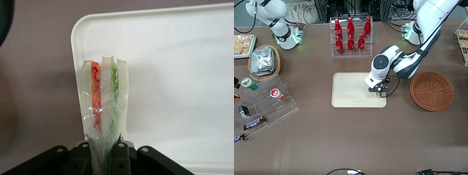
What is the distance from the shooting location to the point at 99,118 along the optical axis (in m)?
0.12

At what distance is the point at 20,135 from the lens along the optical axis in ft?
0.92

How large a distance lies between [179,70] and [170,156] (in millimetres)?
160

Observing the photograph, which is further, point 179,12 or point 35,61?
point 35,61

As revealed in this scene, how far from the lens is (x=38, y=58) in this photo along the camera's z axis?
0.761ft

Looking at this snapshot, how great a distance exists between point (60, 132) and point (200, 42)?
280 millimetres

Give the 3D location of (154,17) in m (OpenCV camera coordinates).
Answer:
(0.051, -0.102, 0.197)

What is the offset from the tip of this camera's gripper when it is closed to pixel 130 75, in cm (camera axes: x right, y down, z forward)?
(3.1, -7.5, 5.9)

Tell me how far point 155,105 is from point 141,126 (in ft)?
0.15

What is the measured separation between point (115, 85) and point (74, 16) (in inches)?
5.41

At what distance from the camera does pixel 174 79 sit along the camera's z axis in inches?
8.59

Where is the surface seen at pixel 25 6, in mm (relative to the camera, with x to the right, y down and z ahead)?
(-138, -125, 211)

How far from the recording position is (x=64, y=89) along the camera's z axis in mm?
243

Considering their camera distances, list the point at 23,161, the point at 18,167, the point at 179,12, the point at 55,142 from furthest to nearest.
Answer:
the point at 23,161 → the point at 55,142 → the point at 179,12 → the point at 18,167

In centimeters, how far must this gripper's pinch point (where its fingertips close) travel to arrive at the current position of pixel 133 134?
10.0

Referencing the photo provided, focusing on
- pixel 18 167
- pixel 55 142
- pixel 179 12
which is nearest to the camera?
pixel 18 167

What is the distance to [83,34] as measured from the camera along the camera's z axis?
0.21 meters

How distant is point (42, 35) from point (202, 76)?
25.4cm

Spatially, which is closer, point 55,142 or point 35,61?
point 35,61

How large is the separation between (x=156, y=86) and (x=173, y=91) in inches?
1.10

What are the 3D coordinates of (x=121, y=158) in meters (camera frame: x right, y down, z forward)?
(0.003, 0.046, 0.094)

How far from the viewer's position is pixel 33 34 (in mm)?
222

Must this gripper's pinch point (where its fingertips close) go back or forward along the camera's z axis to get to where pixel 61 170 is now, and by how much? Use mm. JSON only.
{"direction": "back", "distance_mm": 59}

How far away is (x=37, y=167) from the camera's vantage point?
91 millimetres

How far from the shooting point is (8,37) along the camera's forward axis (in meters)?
0.23

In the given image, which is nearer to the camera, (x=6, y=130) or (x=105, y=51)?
(x=105, y=51)

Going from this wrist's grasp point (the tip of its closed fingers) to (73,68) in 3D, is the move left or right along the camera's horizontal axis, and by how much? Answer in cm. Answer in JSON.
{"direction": "left", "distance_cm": 6.0}
